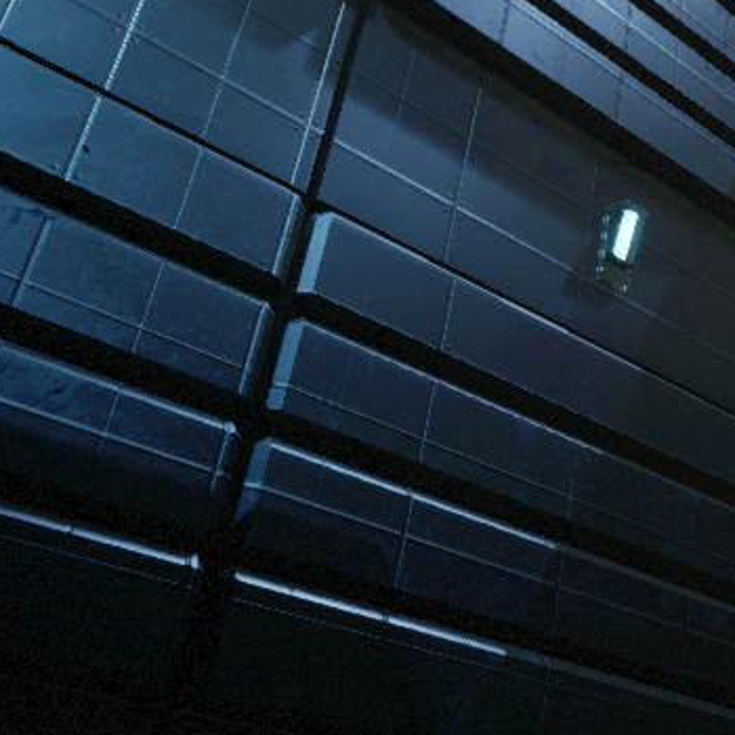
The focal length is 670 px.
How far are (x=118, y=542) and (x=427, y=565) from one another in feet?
7.37

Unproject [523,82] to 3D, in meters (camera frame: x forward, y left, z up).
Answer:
(7.00, -1.46, 2.70)

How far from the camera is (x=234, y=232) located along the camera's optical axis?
4819mm

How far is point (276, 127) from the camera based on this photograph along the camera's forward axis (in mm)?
5496

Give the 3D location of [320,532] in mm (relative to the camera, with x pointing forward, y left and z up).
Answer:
(4554, 340, -1150)

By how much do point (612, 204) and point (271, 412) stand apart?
454 cm

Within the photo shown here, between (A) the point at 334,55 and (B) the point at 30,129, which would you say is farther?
(A) the point at 334,55

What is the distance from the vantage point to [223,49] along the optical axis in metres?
5.43

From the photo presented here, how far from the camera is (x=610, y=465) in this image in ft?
20.1

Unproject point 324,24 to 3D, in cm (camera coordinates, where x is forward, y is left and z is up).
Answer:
(602, 41, 289)

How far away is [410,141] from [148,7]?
2371 millimetres

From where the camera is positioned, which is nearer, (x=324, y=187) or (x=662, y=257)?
(x=324, y=187)

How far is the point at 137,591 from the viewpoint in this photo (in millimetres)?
3837

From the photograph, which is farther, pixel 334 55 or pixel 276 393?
pixel 334 55

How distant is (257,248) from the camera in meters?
4.88

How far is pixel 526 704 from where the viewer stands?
505 centimetres

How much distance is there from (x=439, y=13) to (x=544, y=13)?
1450mm

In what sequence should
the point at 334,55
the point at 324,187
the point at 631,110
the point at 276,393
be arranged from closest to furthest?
the point at 276,393 → the point at 324,187 → the point at 334,55 → the point at 631,110

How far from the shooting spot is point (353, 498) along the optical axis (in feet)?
15.6

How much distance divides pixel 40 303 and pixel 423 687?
3.65m

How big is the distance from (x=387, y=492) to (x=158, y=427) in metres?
1.74

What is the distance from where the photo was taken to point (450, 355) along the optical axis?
5.53m

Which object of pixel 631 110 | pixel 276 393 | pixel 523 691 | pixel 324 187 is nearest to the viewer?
pixel 276 393
